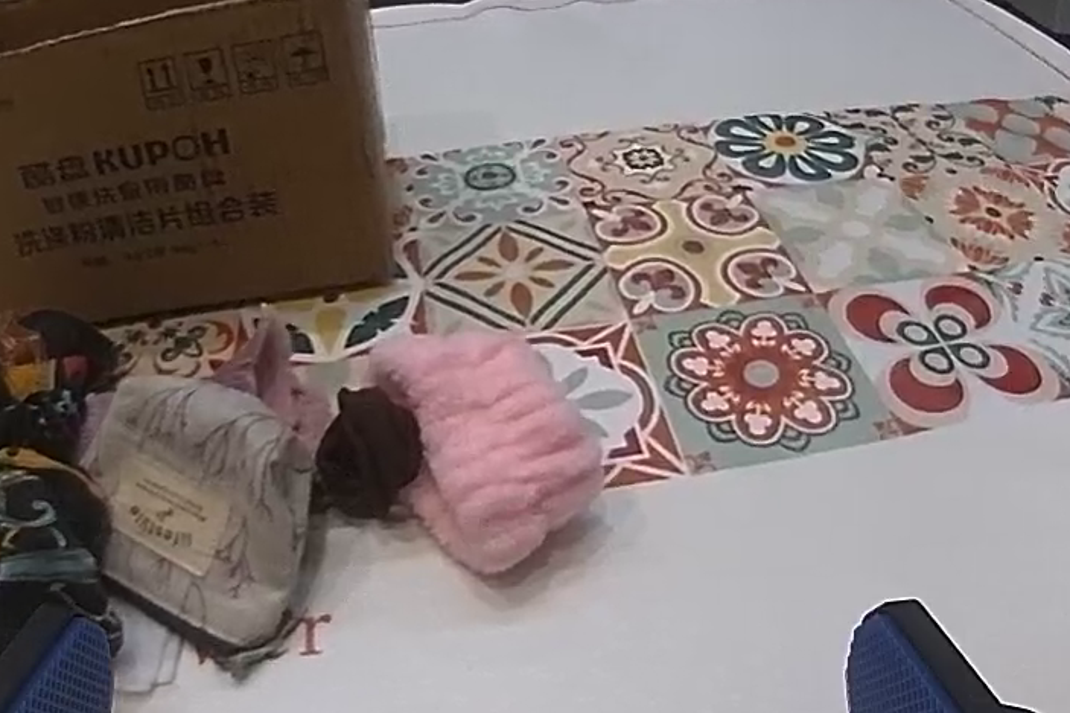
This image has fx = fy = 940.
If the grey fabric pouch were nudged slightly to the right from the camera's view, would the grey fabric pouch and the dark brown scrunchie end up further apart or closer together?
Closer together.
Scanning the image left to right, which of the dark brown scrunchie or the grey fabric pouch would the arm reach last?
The dark brown scrunchie.
Suppose the right arm holds the open cardboard box at column 143, row 124 and the left arm holds the dark brown scrunchie, each across its width. Which arm has its fingers farther apart, right arm or left arm?
Right arm.
